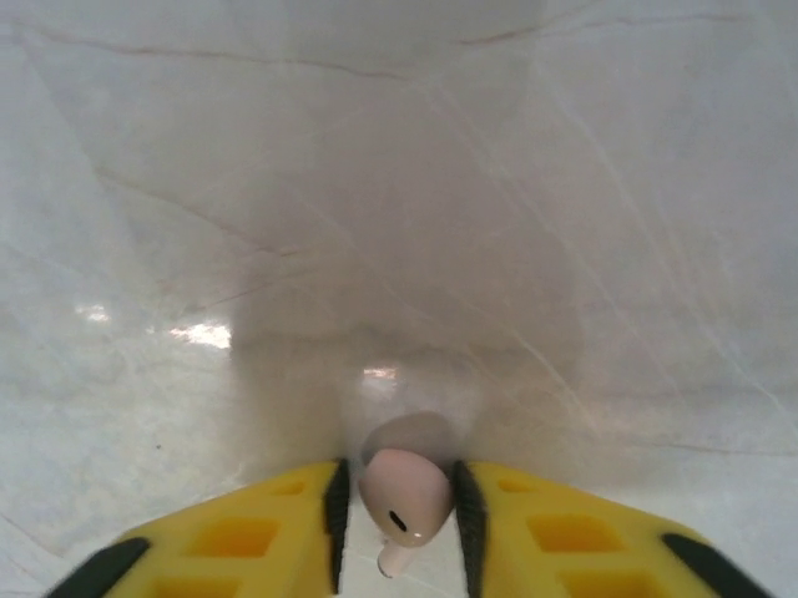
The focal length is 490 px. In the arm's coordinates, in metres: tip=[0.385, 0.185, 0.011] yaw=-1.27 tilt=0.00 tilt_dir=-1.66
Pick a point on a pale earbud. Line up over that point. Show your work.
Pale earbud: pixel (405, 491)
Going straight down, the gripper lands at: (400, 485)
Error right in the picture ≈ 0.001 m
Error up in the picture ≈ 0.006 m
Picture right, in the arm's axes = (cos(yaw), sin(yaw)) = (cos(-1.27), sin(-1.27)) = (0.296, -0.955)
Picture up, in the arm's axes = (-sin(yaw), cos(yaw)) = (0.955, 0.296)
Move = error right × picture right + error up × picture up = 0.001 × (0.296, -0.955) + 0.006 × (0.955, 0.296) = (0.006, 0.001) m
Target = tip + move = (0.385, 0.185) + (0.006, 0.001) = (0.391, 0.186) m
Length of the move = √(0.006² + 0.001²) = 0.006 m
Lined up to begin with (within 0.02 m)? 0.006 < 0.02, so yes
